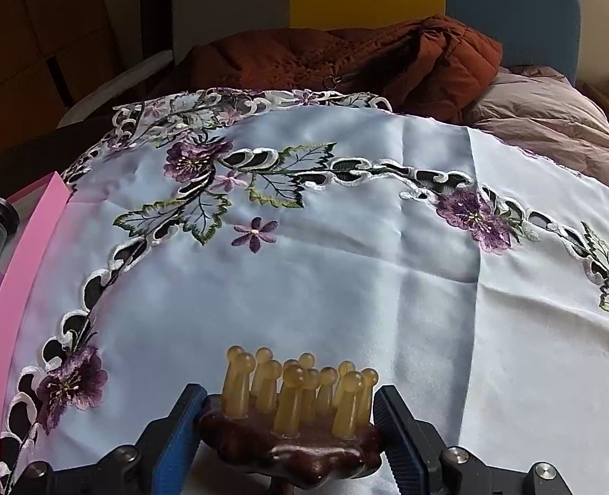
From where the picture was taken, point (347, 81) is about 19 in away.
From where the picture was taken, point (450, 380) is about 5 in away.
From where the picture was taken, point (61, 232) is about 9 in away.
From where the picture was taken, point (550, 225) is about 8 in away.
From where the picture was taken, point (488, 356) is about 6 in away.
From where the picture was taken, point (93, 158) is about 12 in away.
